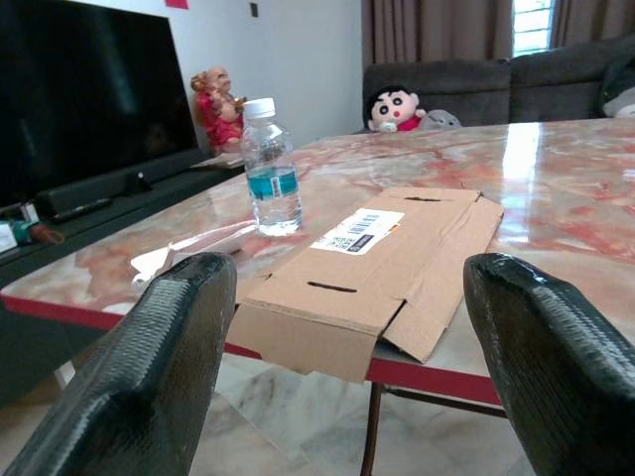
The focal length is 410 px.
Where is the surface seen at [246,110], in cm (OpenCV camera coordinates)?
(-7.1, -12.0, 39.1)

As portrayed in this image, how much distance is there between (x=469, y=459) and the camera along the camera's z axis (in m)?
0.868

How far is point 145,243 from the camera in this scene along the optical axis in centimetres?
46.6

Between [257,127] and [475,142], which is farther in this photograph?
[475,142]

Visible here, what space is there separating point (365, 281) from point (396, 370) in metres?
0.070

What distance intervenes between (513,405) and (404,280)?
200 millimetres

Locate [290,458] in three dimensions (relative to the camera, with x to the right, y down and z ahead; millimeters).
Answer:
(-70, 524, 933)

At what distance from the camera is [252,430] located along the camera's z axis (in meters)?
1.023

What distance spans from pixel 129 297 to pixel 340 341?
0.674ft

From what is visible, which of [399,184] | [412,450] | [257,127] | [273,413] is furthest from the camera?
[273,413]

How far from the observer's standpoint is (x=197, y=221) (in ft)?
1.711

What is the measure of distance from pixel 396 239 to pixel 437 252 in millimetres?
39

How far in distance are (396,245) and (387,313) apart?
4.04 inches

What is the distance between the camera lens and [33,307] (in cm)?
36.3

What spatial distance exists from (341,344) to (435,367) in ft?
0.171

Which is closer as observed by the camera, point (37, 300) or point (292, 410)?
point (37, 300)

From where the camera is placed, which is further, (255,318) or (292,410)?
(292,410)

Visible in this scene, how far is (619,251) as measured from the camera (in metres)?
0.310

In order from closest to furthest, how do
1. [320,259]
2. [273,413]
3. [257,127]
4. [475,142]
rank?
[320,259], [257,127], [475,142], [273,413]

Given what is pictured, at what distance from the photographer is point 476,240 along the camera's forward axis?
0.340 m

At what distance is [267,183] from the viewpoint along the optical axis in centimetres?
40.2

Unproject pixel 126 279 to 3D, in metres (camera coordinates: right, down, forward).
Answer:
(-0.180, 0.042, 0.373)

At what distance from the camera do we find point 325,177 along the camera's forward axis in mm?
648
